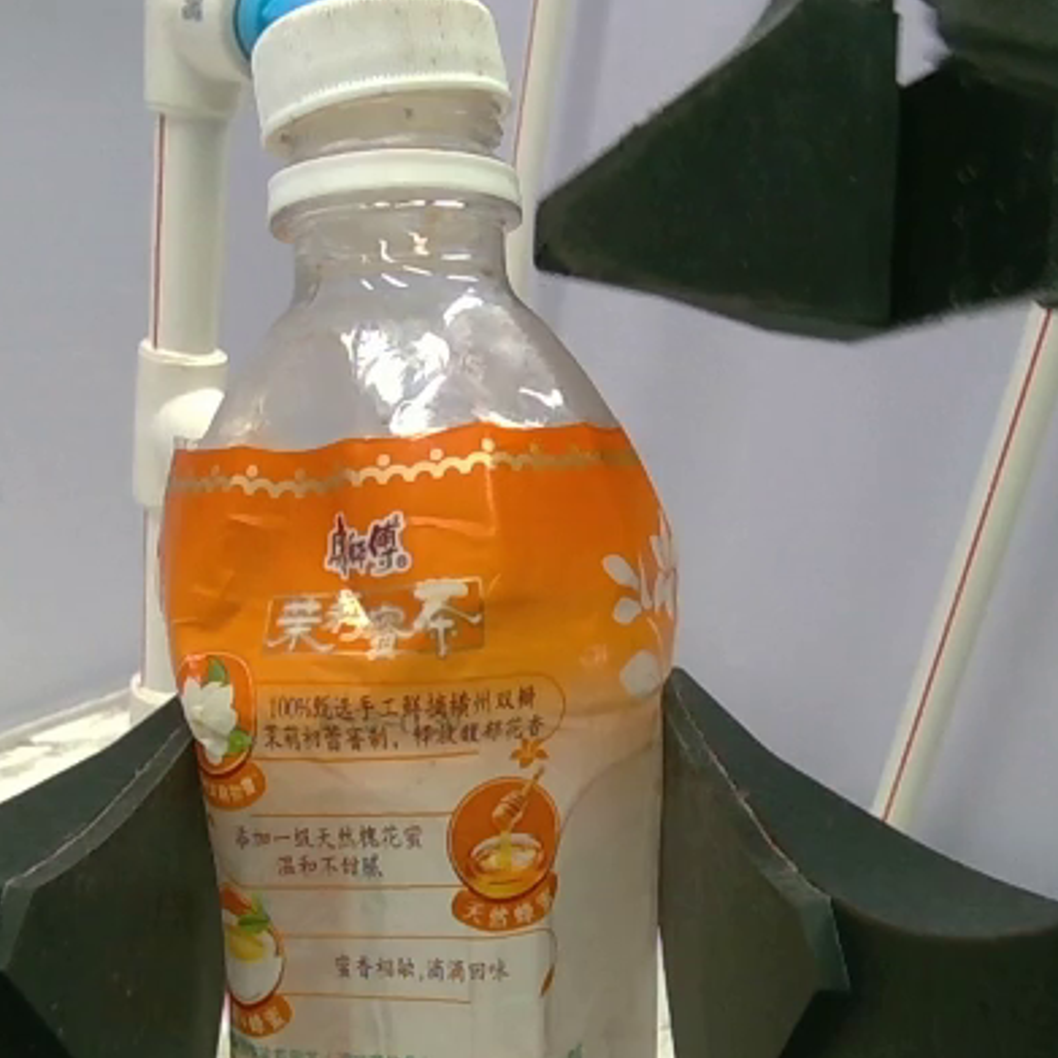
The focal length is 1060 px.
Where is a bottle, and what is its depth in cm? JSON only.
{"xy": [420, 566], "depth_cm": 10.4}
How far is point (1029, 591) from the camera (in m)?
0.699
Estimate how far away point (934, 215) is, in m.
0.202
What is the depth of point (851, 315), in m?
0.206
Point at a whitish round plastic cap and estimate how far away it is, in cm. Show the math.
Location: (366, 44)
Opposite edges: (256, 76), (500, 42)
Size in pixels = sqrt((500 - 256)^2 + (76 - 42)^2) = 246 px
Physical size: about 2.8 cm
Distance = focal length * physical size / size in pixels = 1060 * 2.8 / 246 = 12.1 cm
